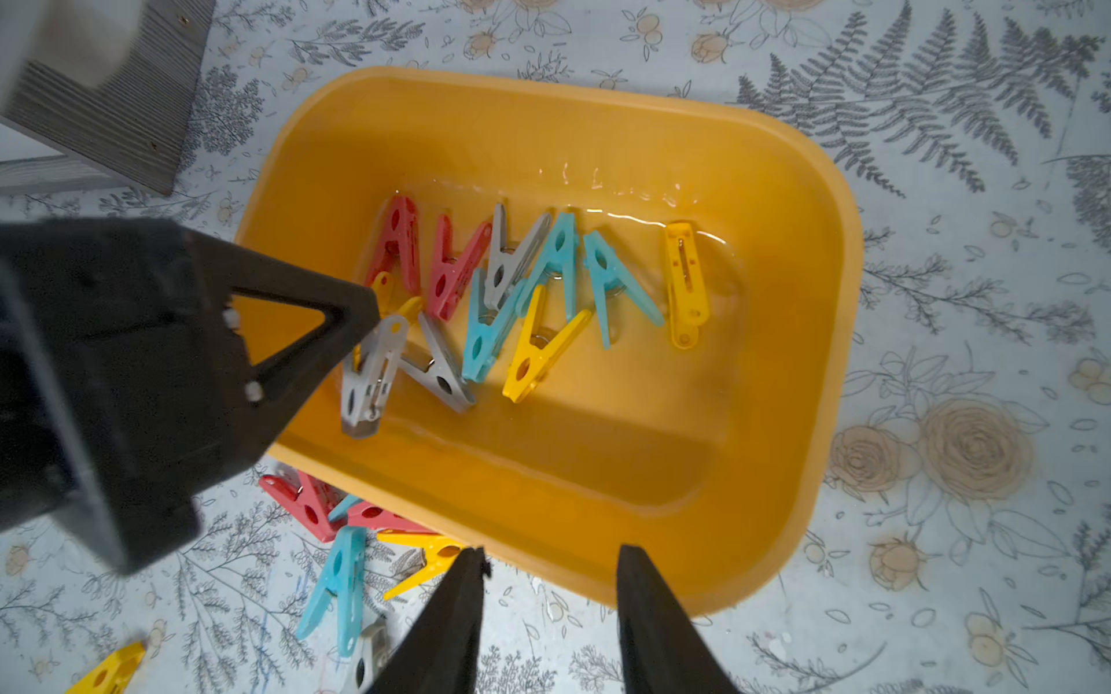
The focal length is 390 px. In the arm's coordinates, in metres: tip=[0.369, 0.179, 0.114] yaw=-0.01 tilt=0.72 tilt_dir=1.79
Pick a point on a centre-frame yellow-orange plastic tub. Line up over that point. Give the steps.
Centre-frame yellow-orange plastic tub: pixel (665, 449)
Spot straight below the gripper: (586, 517)
Gap right in the image ≈ 0.037 m
Gap up in the image ≈ 0.027 m
Image right, in the arm's axes = (cos(yaw), sin(yaw)) = (cos(-0.01), sin(-0.01)) = (1.000, -0.010)
Image up, in the arm's axes = (-sin(yaw), cos(yaw)) = (0.010, 1.000)
Move = gap right · image right + gap up · image up = 0.037 · (1.000, -0.010) + 0.027 · (0.010, 1.000) = (0.037, 0.027) m
Target = tip + move = (0.369, 0.179) + (0.037, 0.027) = (0.406, 0.206) m
Length of the move = √(0.037² + 0.027²) = 0.046 m
Lined up to begin with (within 0.02 m)? 0.046 ≥ 0.02, so no
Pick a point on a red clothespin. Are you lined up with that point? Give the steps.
Red clothespin: pixel (453, 270)
Spot straight below the gripper: (586, 517)
Gap right in the image ≈ -0.071 m
Gap up in the image ≈ 0.115 m
Image right, in the arm's axes = (cos(yaw), sin(yaw)) = (cos(-0.01), sin(-0.01)) = (1.000, -0.010)
Image up, in the arm's axes = (-sin(yaw), cos(yaw)) = (0.010, 1.000)
Move = gap right · image right + gap up · image up = -0.071 · (1.000, -0.010) + 0.115 · (0.010, 1.000) = (-0.070, 0.116) m
Target = tip + move = (0.369, 0.179) + (-0.070, 0.116) = (0.299, 0.295) m
Length of the move = √((-0.070)² + 0.116²) = 0.135 m
Lined up (within 0.02 m)? 0.135 ≥ 0.02, so no
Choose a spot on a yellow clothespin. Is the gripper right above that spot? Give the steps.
Yellow clothespin: pixel (688, 305)
Spot straight below the gripper: (586, 517)
Gap right in the image ≈ 0.050 m
Gap up in the image ≈ 0.090 m
Image right, in the arm's axes = (cos(yaw), sin(yaw)) = (cos(-0.01), sin(-0.01)) = (1.000, -0.010)
Image up, in the arm's axes = (-sin(yaw), cos(yaw)) = (0.010, 1.000)
Move = gap right · image right + gap up · image up = 0.050 · (1.000, -0.010) + 0.090 · (0.010, 1.000) = (0.051, 0.089) m
Target = tip + move = (0.369, 0.179) + (0.051, 0.089) = (0.420, 0.268) m
Length of the move = √(0.051² + 0.089²) = 0.103 m
Lined up (within 0.02 m)? 0.103 ≥ 0.02, so no
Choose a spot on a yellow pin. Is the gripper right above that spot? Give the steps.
Yellow pin: pixel (434, 547)
Spot straight below the gripper: (586, 517)
Gap right in the image ≈ -0.077 m
Gap up in the image ≈ -0.018 m
Image right, in the arm's axes = (cos(yaw), sin(yaw)) = (cos(-0.01), sin(-0.01)) = (1.000, -0.010)
Image up, in the arm's axes = (-sin(yaw), cos(yaw)) = (0.010, 1.000)
Move = gap right · image right + gap up · image up = -0.077 · (1.000, -0.010) + (-0.018) · (0.010, 1.000) = (-0.077, -0.017) m
Target = tip + move = (0.369, 0.179) + (-0.077, -0.017) = (0.292, 0.162) m
Length of the move = √((-0.077)² + (-0.017)²) = 0.079 m
Lined up (within 0.02 m)? 0.079 ≥ 0.02, so no
